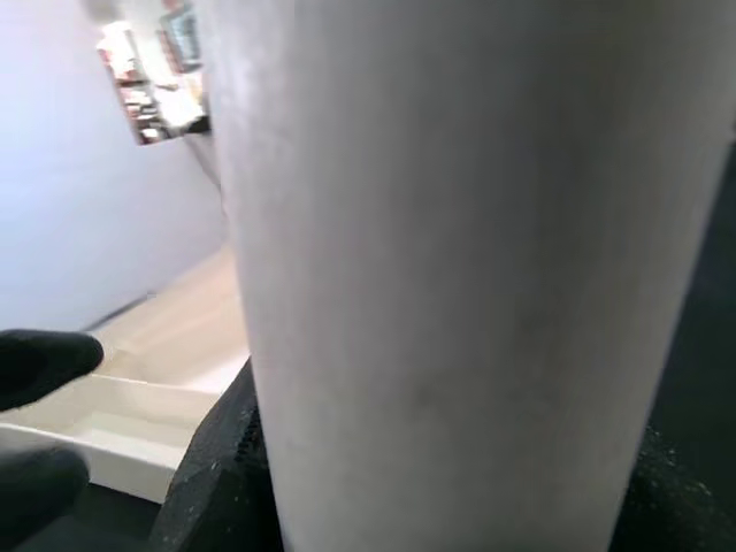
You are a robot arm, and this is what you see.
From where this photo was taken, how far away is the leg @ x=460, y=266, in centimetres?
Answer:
4.7 cm
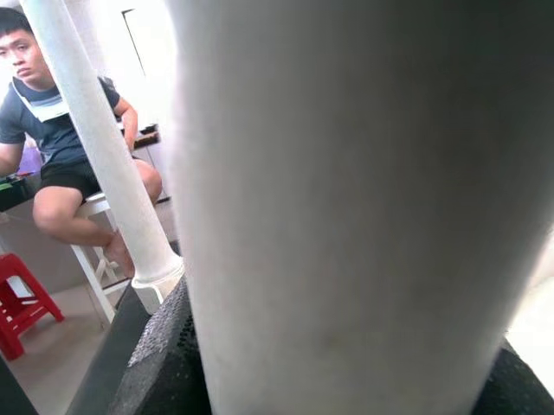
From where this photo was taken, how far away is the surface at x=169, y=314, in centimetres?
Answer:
7.1 cm
